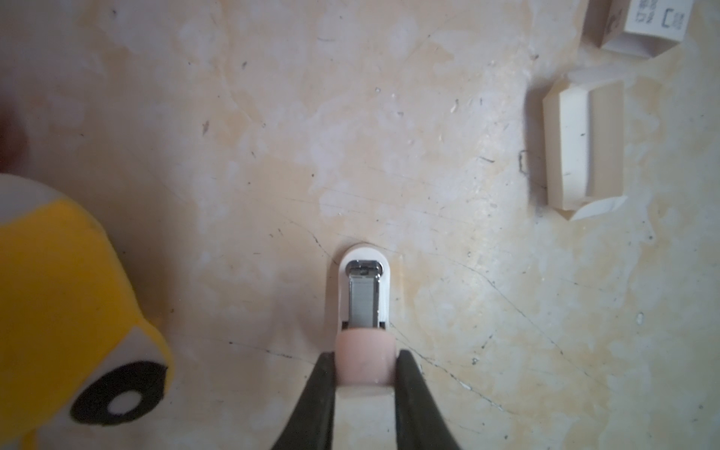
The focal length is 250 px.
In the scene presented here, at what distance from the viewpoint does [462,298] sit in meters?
0.149

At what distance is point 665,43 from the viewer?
12.2 centimetres

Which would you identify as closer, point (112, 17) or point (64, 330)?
point (64, 330)

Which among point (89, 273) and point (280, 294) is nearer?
point (89, 273)

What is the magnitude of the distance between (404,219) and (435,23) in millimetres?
91

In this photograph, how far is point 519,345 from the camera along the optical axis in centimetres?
15.7

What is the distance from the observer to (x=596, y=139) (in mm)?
137

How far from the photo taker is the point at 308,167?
13.1 cm

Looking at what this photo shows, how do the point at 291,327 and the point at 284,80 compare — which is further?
the point at 291,327

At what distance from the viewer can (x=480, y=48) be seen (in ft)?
0.417

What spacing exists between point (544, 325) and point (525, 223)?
6.2cm

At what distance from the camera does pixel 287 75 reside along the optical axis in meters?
0.123

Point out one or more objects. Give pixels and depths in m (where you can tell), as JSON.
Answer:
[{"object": "worktop", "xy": [428, 156], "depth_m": 0.134}, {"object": "stapler", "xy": [364, 308]}]

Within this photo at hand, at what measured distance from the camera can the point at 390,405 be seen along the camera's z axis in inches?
6.21

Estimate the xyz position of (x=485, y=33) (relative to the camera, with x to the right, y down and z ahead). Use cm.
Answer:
(6.0, -8.8, 12.6)

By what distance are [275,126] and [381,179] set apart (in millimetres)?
59

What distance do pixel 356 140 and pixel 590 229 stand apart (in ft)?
0.467

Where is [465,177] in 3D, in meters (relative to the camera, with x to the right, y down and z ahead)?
(0.054, -0.022, 0.137)
